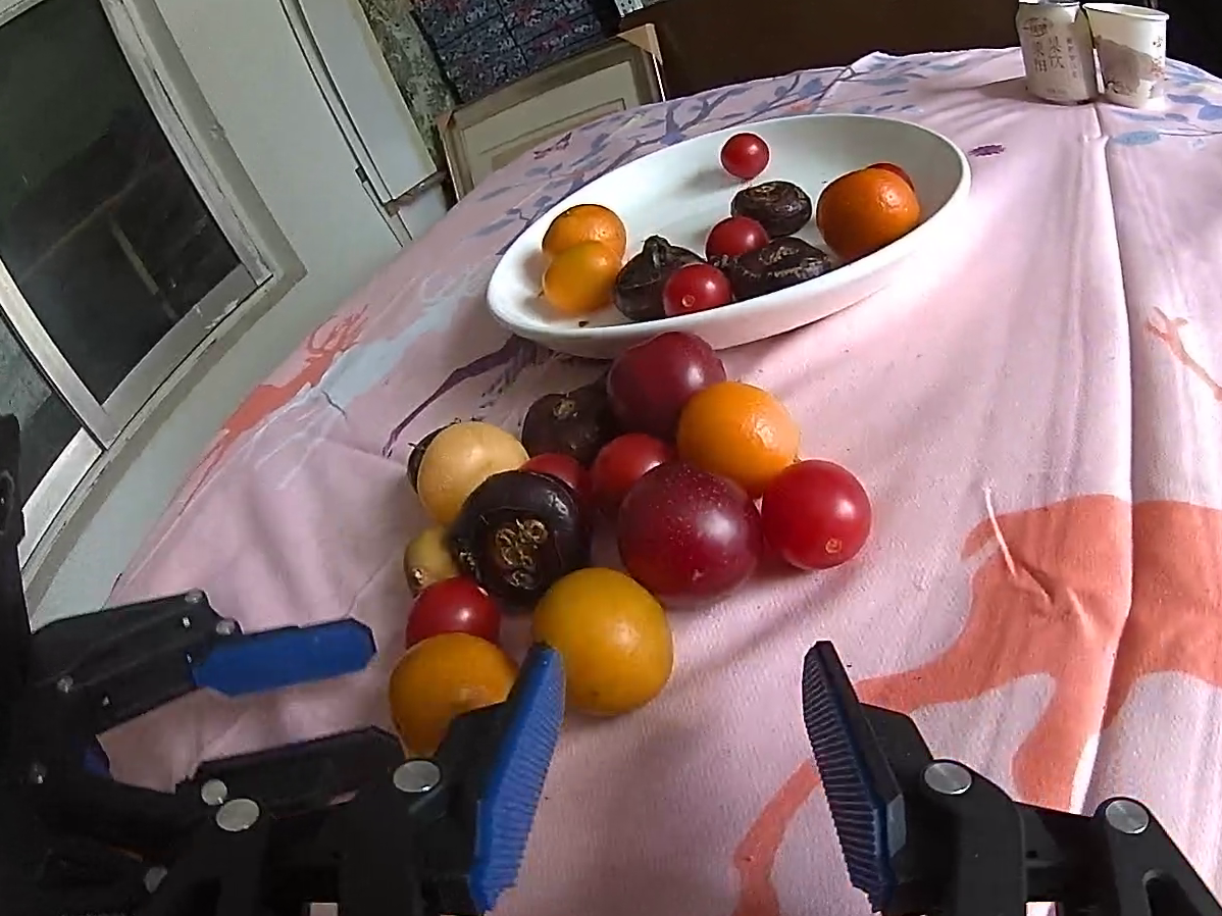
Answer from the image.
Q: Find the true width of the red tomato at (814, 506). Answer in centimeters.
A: Best guess: 3 cm.
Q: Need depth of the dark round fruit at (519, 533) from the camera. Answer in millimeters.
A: Looks like 176 mm.
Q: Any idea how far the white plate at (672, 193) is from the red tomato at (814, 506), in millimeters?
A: It's about 306 mm.
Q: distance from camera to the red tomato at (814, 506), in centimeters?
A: It's 16 cm away.
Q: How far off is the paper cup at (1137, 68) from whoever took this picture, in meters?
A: Approximately 0.30 m.
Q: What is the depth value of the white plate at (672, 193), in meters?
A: I'd estimate 0.38 m.
